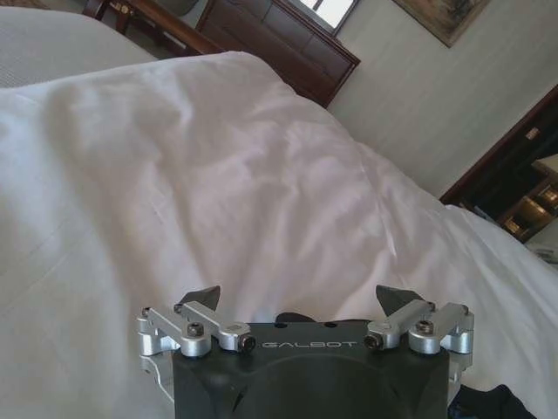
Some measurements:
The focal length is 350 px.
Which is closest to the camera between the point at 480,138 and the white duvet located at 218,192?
white duvet located at 218,192
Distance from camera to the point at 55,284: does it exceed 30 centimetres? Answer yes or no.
No
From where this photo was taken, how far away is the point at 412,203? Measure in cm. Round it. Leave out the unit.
92
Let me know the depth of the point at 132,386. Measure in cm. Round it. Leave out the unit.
17
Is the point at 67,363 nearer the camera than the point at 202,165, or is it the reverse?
point at 67,363
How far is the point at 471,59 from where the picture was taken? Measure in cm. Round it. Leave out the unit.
293
